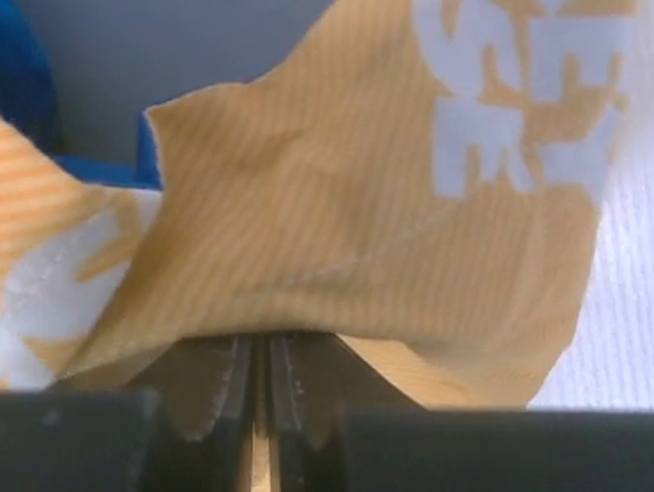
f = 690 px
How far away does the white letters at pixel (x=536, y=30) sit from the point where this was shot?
7.1 in

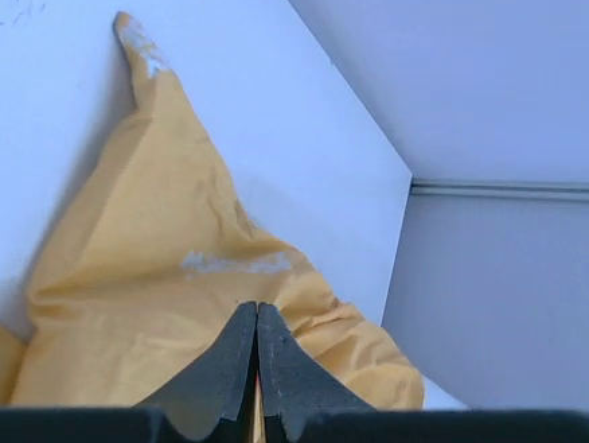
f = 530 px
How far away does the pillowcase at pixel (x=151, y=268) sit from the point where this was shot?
18.3 in

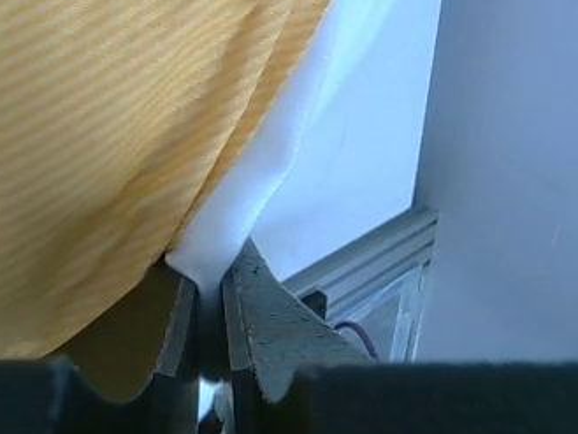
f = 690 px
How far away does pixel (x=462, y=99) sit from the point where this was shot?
30.9 in

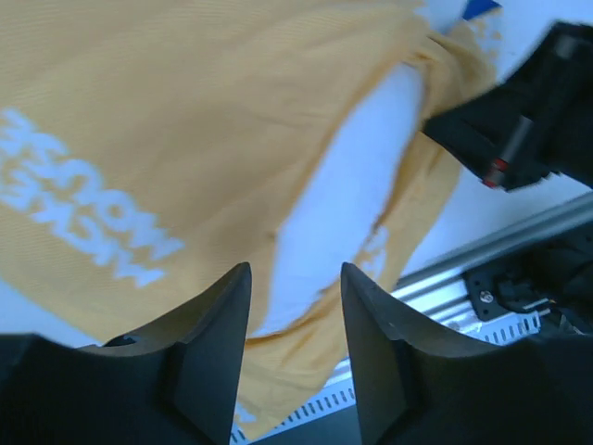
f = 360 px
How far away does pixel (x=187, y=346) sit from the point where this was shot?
2.8 in

